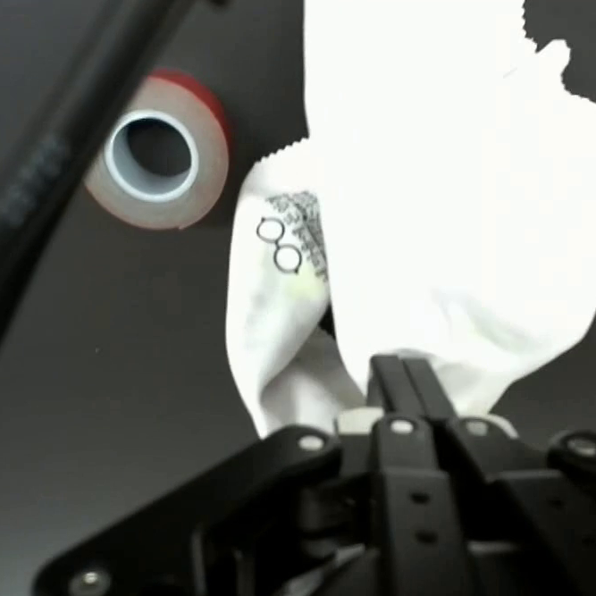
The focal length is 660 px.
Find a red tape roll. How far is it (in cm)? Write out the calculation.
Position in the image: (160, 202)
Opposite edges: (126, 221), (212, 93)
Apparent size = √((212 - 126)² + (221 - 93)²) = 154 px
Physical size ≈ 5.5 cm
Depth = focal length × physical size / apparent size = 660 × 5.5 / 154 = 23.6 cm
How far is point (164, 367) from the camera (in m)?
0.299
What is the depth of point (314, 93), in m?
0.191
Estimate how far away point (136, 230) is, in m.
0.266
